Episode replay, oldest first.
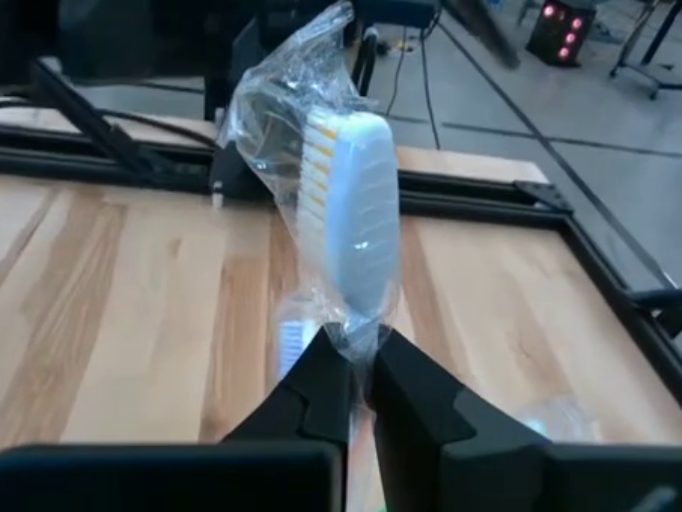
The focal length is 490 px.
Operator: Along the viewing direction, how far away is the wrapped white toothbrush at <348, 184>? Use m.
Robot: Approx. 0.09 m
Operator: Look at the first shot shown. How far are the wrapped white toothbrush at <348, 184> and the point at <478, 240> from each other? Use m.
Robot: Approx. 0.50 m
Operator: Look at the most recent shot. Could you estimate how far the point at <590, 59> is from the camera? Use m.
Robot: Approx. 4.88 m
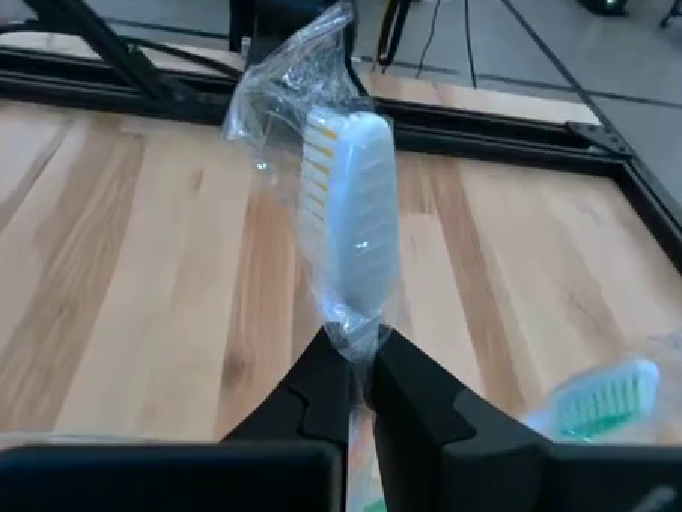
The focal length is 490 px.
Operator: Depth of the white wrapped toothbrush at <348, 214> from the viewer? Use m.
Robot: Approx. 0.09 m
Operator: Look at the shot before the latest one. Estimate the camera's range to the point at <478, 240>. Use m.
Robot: Approx. 0.57 m
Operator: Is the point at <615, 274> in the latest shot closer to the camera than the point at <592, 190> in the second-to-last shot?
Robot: Yes
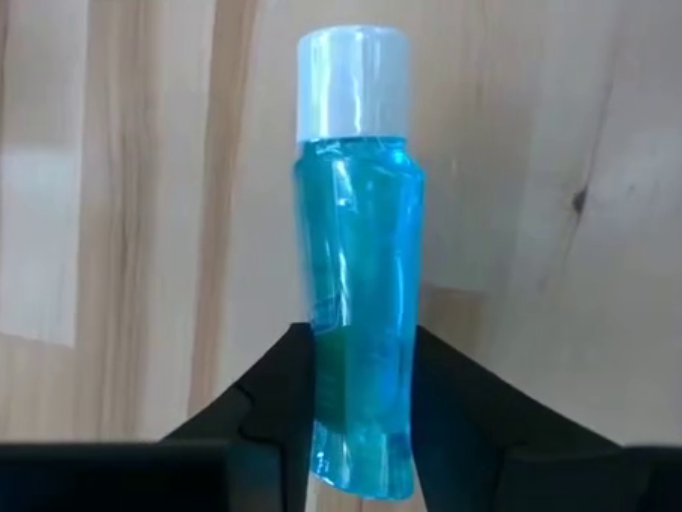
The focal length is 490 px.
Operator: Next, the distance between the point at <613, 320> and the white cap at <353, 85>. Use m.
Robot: Approx. 0.08 m
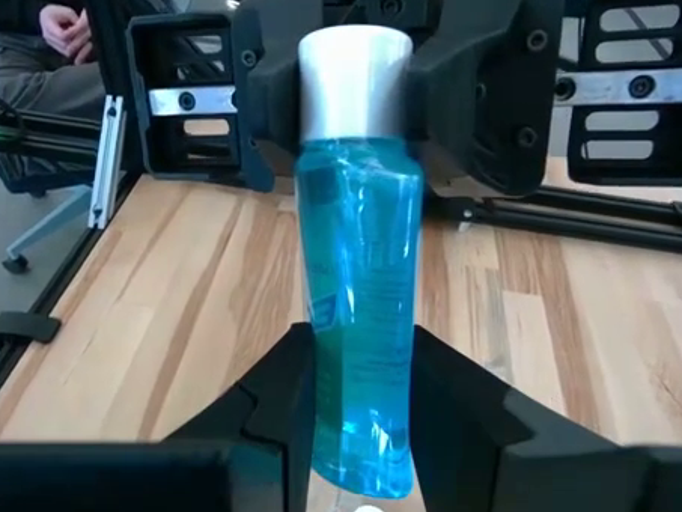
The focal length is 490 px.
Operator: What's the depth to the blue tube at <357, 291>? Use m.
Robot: Approx. 0.09 m
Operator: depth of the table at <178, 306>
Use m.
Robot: Approx. 0.48 m
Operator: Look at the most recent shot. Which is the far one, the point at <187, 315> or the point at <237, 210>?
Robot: The point at <237, 210>
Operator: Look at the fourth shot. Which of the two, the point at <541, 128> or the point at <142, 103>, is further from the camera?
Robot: The point at <142, 103>
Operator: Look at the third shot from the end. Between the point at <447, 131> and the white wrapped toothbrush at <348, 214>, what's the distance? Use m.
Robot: Approx. 0.49 m
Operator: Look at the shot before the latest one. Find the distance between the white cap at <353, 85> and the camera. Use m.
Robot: Approx. 0.09 m
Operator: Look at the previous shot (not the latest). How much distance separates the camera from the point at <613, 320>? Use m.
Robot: Approx. 0.12 m
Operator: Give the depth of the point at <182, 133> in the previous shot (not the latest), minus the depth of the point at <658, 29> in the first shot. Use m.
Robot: -4.64 m
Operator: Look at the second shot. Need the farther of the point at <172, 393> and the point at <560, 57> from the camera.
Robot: The point at <560, 57>
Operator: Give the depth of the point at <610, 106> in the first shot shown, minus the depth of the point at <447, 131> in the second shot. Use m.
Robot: 3.38 m
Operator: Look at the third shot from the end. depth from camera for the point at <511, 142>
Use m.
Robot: Approx. 0.55 m
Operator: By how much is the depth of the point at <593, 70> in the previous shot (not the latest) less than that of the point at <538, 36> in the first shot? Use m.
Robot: 4.45 m
